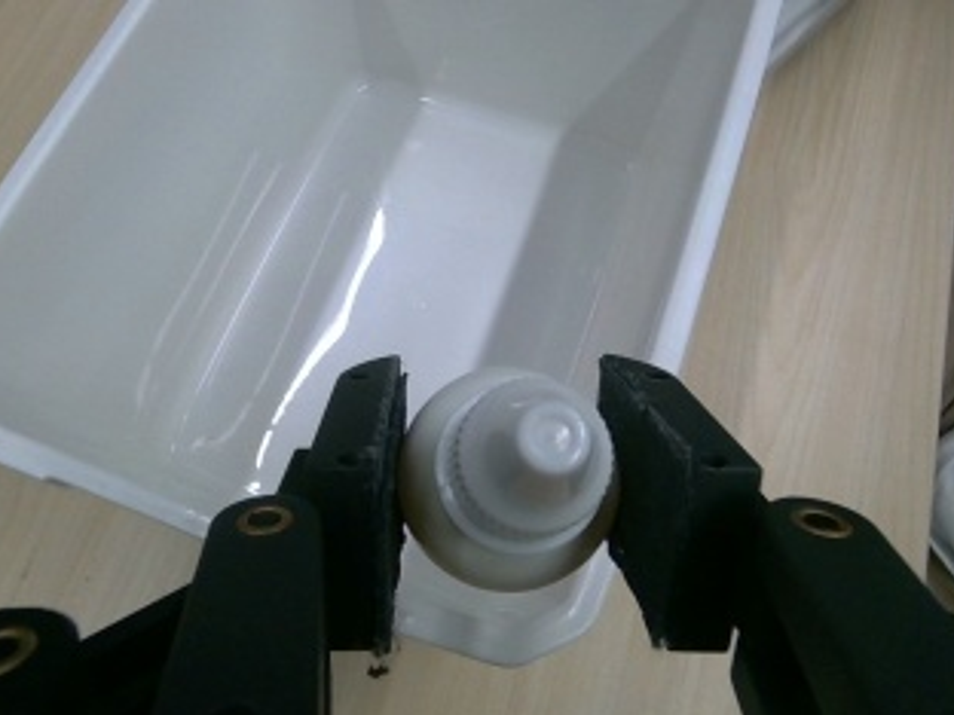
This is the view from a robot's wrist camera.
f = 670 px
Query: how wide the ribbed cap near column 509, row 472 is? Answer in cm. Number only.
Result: 2.0
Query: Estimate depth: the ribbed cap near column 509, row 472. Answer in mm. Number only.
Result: 80
